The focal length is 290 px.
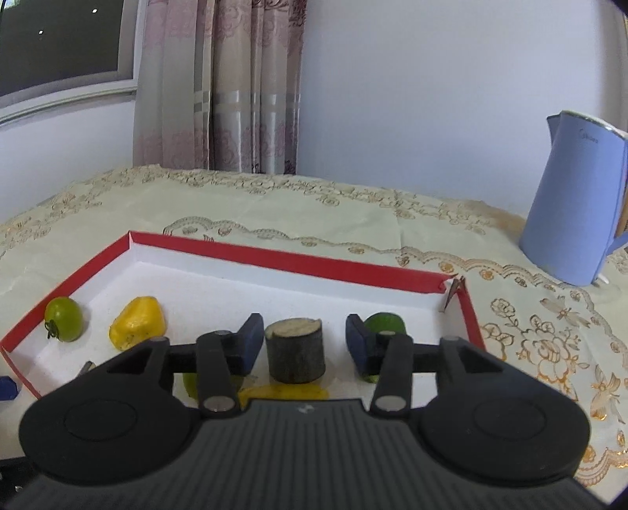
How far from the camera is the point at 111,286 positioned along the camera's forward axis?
0.776 feet

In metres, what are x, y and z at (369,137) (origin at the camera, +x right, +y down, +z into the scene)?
(0.252, -0.437, 1.061)

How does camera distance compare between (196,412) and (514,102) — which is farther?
(514,102)

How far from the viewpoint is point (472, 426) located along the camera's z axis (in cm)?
4.4

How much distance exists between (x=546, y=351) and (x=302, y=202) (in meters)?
0.372

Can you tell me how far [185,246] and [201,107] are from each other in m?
0.690

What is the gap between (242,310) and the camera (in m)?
0.226

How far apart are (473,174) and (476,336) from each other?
917mm

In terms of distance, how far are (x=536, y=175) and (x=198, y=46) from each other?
1.153 metres

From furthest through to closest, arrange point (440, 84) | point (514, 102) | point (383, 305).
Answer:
point (440, 84) > point (514, 102) > point (383, 305)

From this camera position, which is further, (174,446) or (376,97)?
(376,97)

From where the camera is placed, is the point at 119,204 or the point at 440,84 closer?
the point at 119,204

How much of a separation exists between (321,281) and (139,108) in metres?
0.886

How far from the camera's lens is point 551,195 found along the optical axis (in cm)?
29.5

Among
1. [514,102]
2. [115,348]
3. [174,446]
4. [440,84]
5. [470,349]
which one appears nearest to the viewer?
[174,446]

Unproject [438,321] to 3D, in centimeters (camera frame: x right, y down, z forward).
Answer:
(10.9, 5.9, 21.5)

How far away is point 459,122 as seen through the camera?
0.833 metres

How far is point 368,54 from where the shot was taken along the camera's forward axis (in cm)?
92.4

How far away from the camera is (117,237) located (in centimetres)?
32.2

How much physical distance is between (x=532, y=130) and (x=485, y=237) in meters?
0.671

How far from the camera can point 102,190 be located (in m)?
0.473

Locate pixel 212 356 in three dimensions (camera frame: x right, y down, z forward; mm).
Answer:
(-26, 31, 77)

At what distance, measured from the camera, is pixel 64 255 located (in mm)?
276
